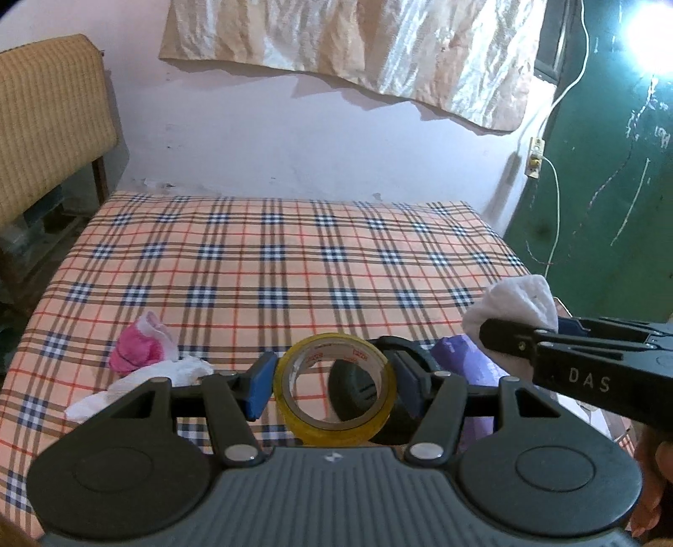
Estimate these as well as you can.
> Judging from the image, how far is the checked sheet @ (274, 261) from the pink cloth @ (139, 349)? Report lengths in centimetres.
24.5 cm
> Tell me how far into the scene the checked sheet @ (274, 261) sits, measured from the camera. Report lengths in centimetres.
47.1 cm
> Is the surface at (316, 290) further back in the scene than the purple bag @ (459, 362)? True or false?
True
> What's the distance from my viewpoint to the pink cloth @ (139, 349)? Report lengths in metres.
0.281 m
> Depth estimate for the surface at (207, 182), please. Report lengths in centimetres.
106.6 cm
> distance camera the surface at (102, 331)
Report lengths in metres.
0.316 m
